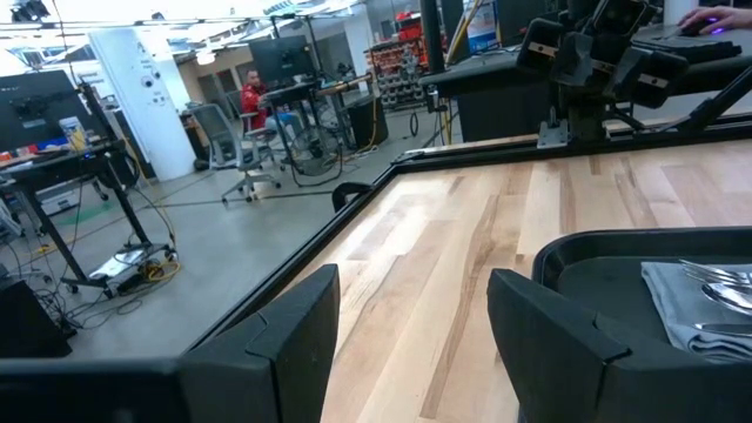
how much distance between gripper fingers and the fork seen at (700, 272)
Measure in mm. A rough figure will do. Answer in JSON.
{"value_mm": 333}
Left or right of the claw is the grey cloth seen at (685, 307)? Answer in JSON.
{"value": "right"}
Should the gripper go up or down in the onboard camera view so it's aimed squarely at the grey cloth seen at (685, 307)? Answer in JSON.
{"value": "down"}
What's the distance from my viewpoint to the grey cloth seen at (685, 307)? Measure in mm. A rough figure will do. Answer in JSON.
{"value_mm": 292}
